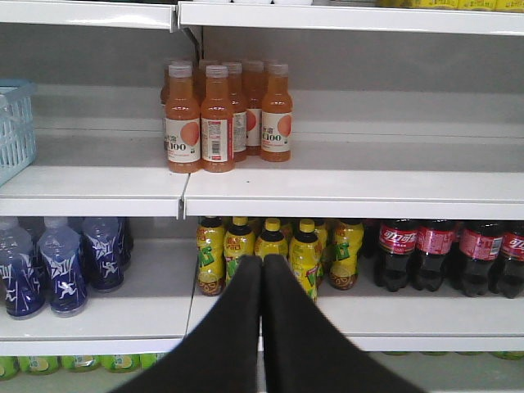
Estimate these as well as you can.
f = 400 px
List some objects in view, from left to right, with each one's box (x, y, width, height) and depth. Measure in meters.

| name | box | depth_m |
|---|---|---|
| green can | [18, 356, 42, 19] | 0.992 |
| green can | [61, 355, 40, 18] | 1.013 |
| green can | [101, 355, 39, 18] | 1.015 |
| orange sauce bottle | [165, 61, 36, 113] | 0.741 |
| yellow bottle | [196, 216, 29, 80] | 0.849 |
| orange sauce bottle | [201, 65, 34, 107] | 0.751 |
| orange sauce bottle | [223, 61, 23, 101] | 0.799 |
| yellow bottle | [224, 217, 31, 68] | 0.831 |
| orange sauce bottle | [242, 61, 22, 95] | 0.840 |
| yellow bottle | [255, 218, 33, 41] | 0.812 |
| orange sauce bottle | [260, 64, 32, 98] | 0.819 |
| yellow bottle | [289, 219, 32, 82] | 0.813 |
| yellow bottle | [329, 219, 35, 71] | 0.887 |
| cola bottle | [374, 219, 44, 72] | 0.891 |
| cola bottle | [409, 219, 46, 72] | 0.890 |
| cola bottle | [459, 220, 45, 76] | 0.880 |
| cola bottle | [489, 221, 35, 77] | 0.917 |

